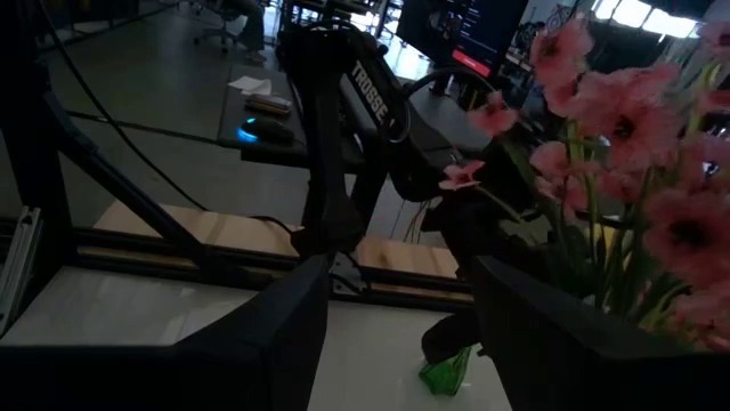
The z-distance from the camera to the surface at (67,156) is 42.1 cm.
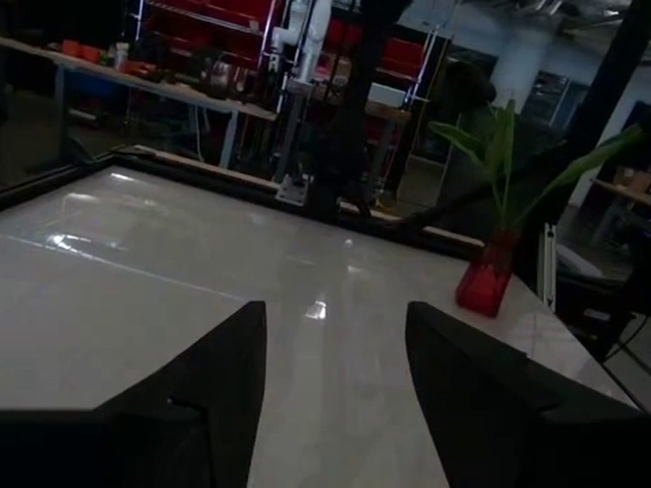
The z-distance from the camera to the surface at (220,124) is 346.3 cm.
